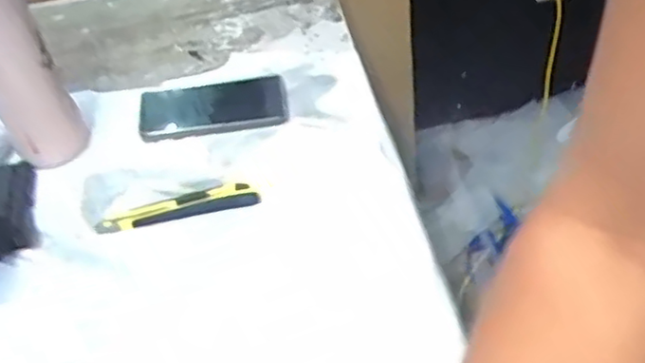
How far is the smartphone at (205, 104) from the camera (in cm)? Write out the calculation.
Edge pixels: (139, 118), (286, 99)
True size parallel to the image plane ≈ 17.0 cm
Size in pixels = √((286 − 139)² + (118 − 99)²) = 148 px
Focal length ≈ 680 px
Depth = focal length × true size / size in pixels = 680 × 17.0 / 148 = 78.1 cm
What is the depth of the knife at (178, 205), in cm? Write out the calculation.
Edge pixels: (97, 223), (259, 191)
True size parallel to the image plane ≈ 17.0 cm
Size in pixels = √((259 − 97)² + (223 − 191)²) = 165 px
Depth = focal length × true size / size in pixels = 680 × 17.0 / 165 = 70.1 cm
